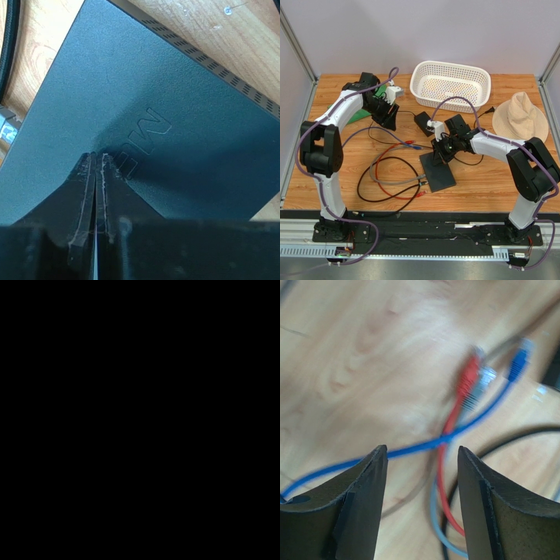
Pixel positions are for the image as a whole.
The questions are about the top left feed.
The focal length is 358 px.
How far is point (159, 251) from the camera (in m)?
0.032
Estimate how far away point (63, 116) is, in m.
0.154
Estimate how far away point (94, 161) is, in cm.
13.7
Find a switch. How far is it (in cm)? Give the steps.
Location: (163, 111)
Edges: (33, 101), (256, 213)
Size in the image = √((256 - 33)² + (213 - 101)²) = 250 px
Physical size ≈ 10.0 cm
Distance = focal length × physical size / size in the image = 358 × 10.0 / 250 = 14.3 cm
